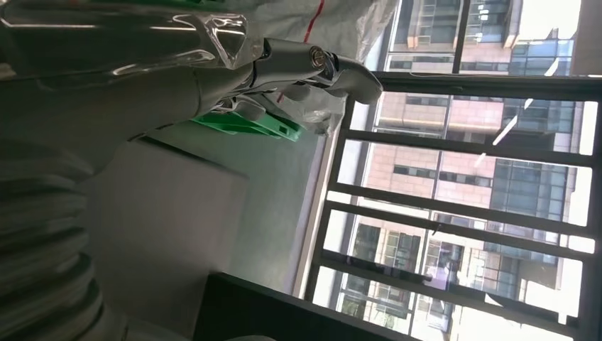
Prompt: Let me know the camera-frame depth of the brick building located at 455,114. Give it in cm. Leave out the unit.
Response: 210.3

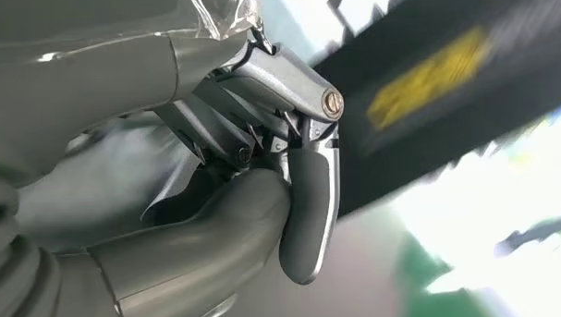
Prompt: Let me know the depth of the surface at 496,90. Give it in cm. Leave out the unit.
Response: 28.4

